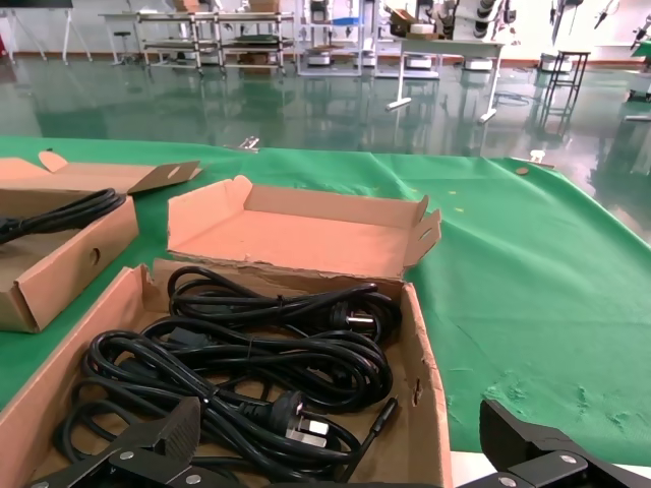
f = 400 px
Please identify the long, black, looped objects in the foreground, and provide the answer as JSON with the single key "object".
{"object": "power cables"}
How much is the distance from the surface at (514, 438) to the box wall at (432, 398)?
12.8 cm
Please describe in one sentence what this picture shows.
The picture shows an open cardboard box of bundled black power cables on a green-covered surface, with a second open box to the left, an open gripper at the bottom edge, and a workshop-like room with a glossy green floor in the background.
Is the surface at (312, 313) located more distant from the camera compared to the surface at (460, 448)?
yes
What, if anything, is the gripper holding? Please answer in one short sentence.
The gripper does not appear to be holding anything.
